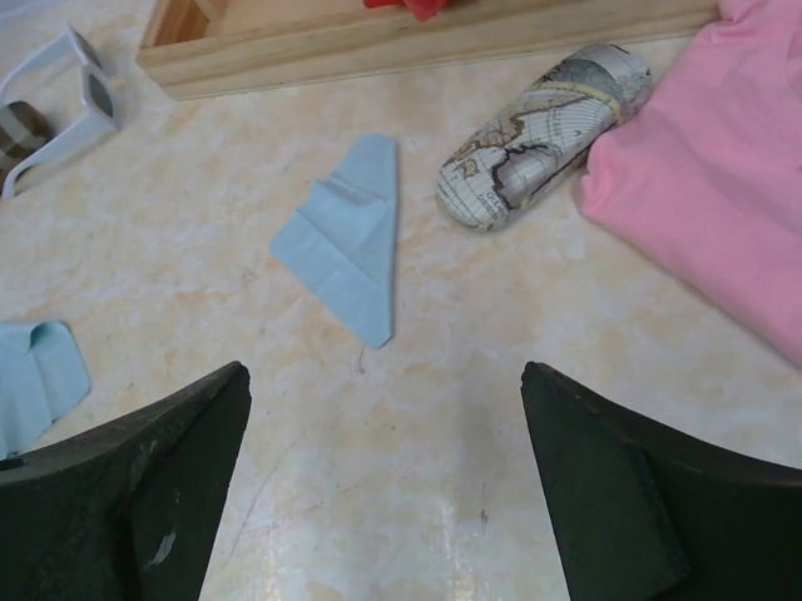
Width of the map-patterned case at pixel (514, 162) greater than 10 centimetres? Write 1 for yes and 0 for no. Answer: 0
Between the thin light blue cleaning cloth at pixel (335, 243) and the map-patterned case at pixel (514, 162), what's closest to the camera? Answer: the map-patterned case
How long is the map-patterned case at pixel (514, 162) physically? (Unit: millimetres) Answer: 157 millimetres
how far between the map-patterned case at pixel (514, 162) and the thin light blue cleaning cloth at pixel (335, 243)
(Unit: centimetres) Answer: 14.3 centimetres
